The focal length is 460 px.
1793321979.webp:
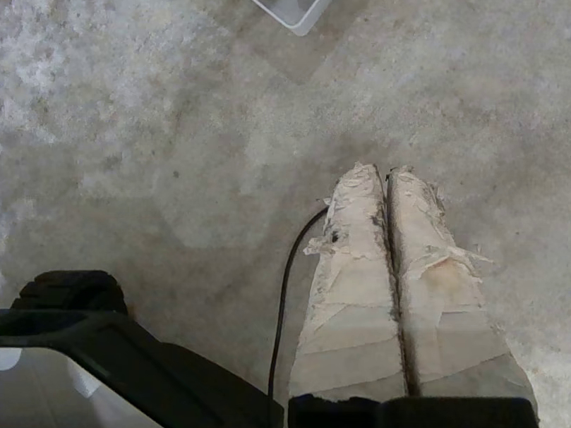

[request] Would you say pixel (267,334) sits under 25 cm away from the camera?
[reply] Nope
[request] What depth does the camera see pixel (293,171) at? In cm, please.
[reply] 53.3
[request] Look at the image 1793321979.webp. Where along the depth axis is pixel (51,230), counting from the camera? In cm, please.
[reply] 59.1
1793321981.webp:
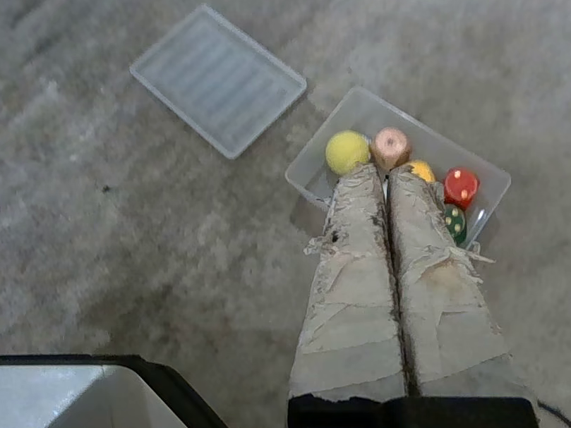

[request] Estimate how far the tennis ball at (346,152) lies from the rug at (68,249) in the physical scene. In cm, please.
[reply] 45.0
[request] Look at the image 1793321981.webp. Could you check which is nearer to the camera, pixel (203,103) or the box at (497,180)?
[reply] box at (497,180)
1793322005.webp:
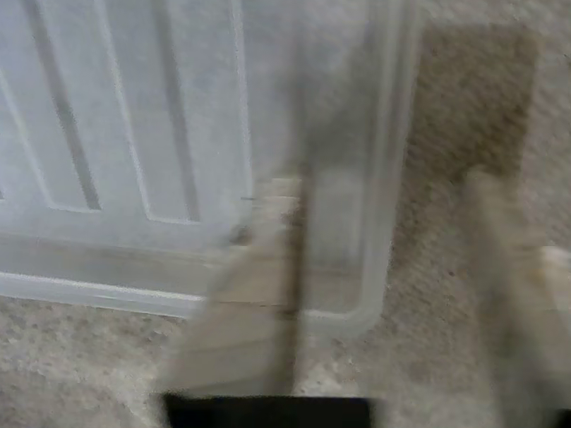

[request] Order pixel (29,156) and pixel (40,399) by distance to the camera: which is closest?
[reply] pixel (29,156)
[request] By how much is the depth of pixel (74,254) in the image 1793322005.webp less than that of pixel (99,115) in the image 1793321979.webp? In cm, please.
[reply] 38.6
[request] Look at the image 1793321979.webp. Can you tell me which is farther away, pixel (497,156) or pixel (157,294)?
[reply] pixel (157,294)
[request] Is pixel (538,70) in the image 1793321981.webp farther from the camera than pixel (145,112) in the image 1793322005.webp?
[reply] Yep
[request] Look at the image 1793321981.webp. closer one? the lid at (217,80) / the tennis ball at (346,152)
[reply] tennis ball
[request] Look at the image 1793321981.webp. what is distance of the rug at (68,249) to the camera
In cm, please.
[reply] 73.7
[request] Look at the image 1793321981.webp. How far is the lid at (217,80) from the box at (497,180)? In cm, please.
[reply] 48.1
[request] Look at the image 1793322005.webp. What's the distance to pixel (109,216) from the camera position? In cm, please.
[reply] 16.9
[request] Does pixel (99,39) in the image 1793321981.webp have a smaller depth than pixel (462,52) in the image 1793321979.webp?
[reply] Nope
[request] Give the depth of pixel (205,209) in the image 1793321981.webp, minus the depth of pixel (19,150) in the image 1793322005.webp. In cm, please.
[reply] 55.4
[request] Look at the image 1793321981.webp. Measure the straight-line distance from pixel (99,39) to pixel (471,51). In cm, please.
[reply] 65.6
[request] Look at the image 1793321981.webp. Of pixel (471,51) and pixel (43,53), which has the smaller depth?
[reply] pixel (471,51)
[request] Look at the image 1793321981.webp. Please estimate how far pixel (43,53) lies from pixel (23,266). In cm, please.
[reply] 39.1
